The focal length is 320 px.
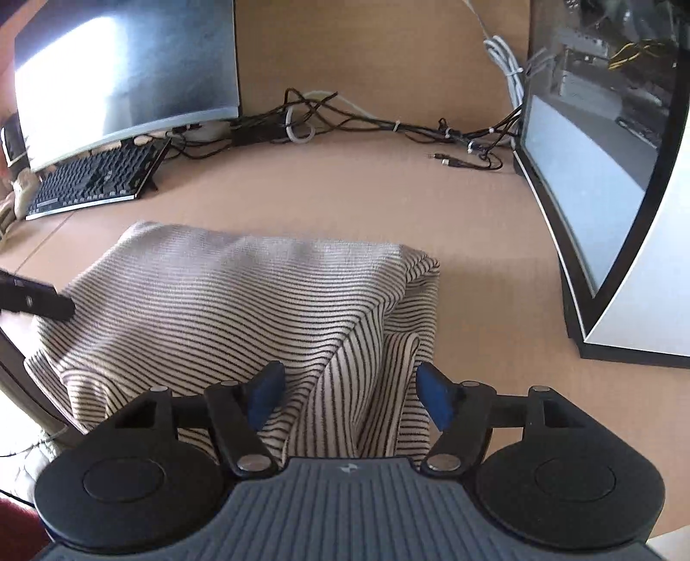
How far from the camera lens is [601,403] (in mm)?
164

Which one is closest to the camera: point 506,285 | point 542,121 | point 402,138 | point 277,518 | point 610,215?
point 277,518

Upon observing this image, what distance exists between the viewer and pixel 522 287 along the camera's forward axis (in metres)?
0.245

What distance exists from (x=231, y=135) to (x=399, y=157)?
30.0cm

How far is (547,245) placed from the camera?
0.930 feet

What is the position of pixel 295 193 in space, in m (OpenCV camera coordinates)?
(-0.066, -0.116, 0.363)

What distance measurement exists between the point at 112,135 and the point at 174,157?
5.70 inches

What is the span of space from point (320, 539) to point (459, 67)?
55.2cm

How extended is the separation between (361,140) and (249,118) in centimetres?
21.0

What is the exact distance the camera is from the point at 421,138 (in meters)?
0.477

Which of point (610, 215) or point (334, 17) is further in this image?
point (334, 17)

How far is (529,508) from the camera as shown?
3.9cm

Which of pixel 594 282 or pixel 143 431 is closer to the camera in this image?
pixel 143 431

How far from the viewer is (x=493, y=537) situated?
0.035 meters

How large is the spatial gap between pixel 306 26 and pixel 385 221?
38.2 centimetres

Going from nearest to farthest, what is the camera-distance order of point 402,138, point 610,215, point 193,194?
point 610,215, point 193,194, point 402,138

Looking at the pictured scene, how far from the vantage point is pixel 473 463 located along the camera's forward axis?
0.055 metres

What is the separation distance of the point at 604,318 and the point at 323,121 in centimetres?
49.5

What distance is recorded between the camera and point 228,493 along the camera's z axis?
0.153 feet

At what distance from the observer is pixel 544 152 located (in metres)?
0.313

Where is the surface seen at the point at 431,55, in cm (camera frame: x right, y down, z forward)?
(12.3, -36.5, 38.8)

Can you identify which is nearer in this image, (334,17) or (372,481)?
(372,481)

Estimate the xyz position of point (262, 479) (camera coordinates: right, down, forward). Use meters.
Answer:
(-0.017, 0.035, 0.051)
